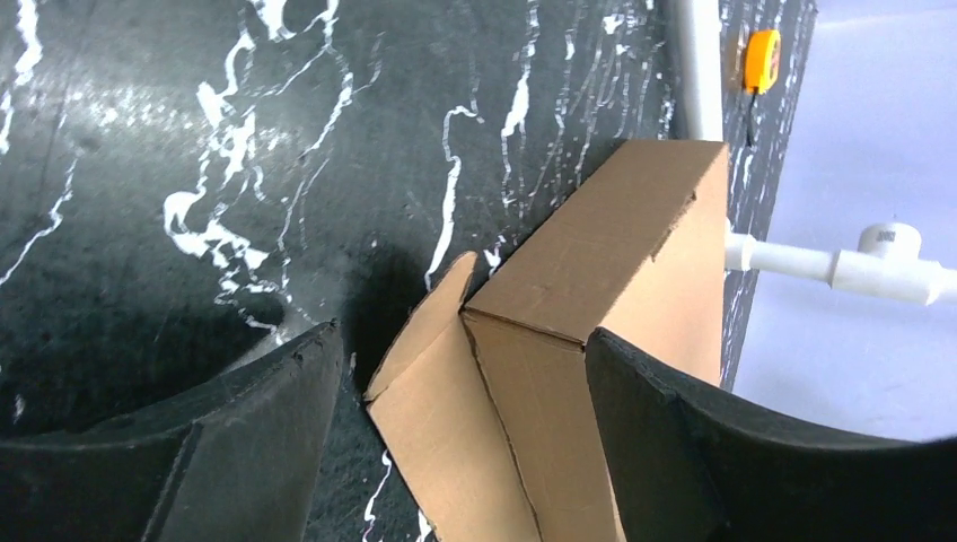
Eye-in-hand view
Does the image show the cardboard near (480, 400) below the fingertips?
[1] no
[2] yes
2
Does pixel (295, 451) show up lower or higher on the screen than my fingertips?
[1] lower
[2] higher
1
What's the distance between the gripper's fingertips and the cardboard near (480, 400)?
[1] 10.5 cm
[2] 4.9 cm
1
